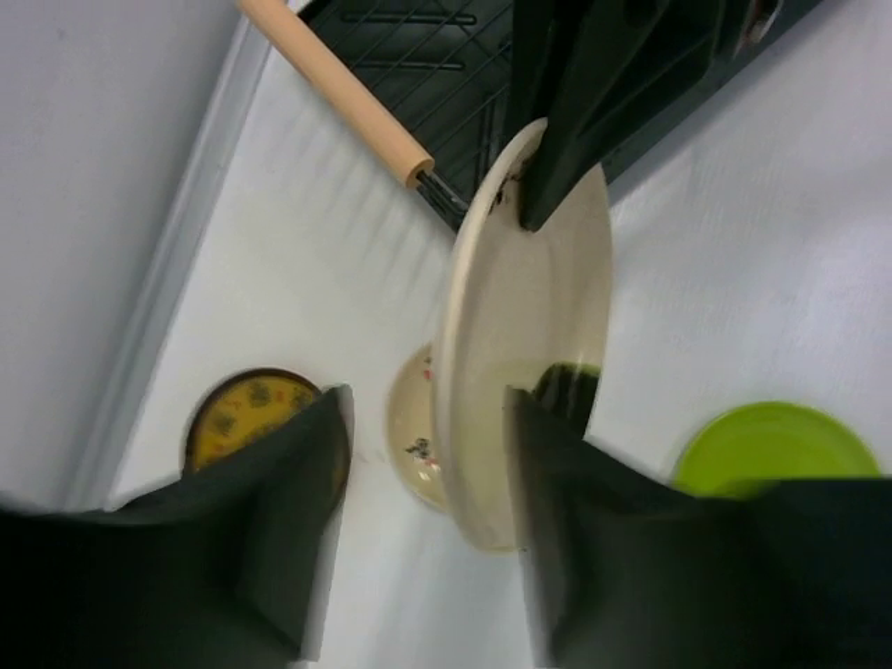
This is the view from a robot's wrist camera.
**Which of the image's two halves, right or left, should you print if you want the lime green plate @ (763,442) out of the print?**
left

**Hit the lime green plate @ (763,442) from its right side, as seen in the image: would it move toward the picture's middle?**
yes

